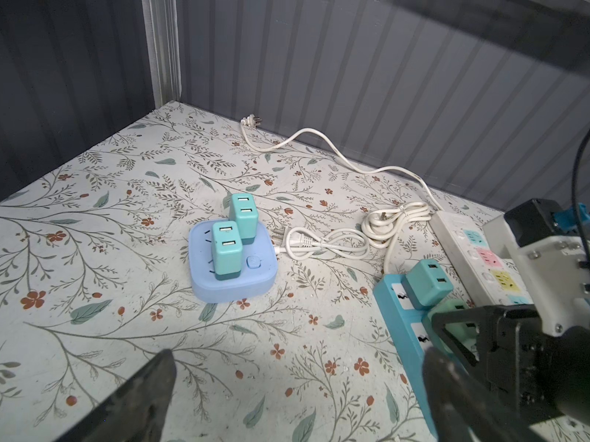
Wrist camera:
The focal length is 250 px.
**Question:** the point at <410, 219> further than 23 centimetres from cam
True or false?
**Answer:** True

**Question:** distance from camera to the point at <513, 372>? Tell me briefly.
**Answer:** About 16.6 centimetres.

**Question:** What is the distance between the camera and the point at <182, 60>? Tell me briefly.
**Answer:** Somewhere near 57.2 centimetres.

**Question:** Distance of the point at <80, 254> from the lens? Tell me briefly.
**Answer:** Around 28.1 centimetres.

